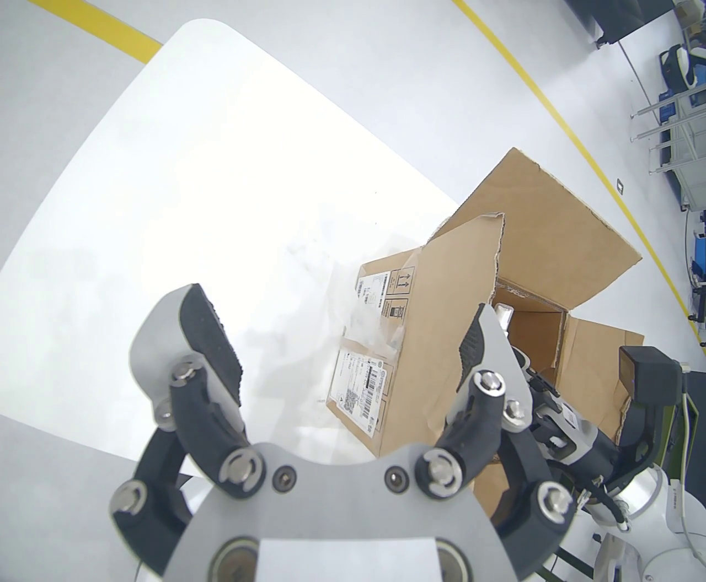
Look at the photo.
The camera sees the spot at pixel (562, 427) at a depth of 9.4 inches.
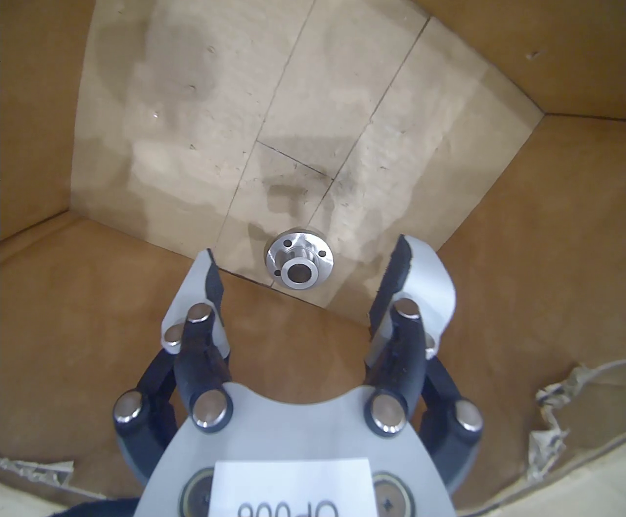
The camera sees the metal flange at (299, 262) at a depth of 7.0 inches.
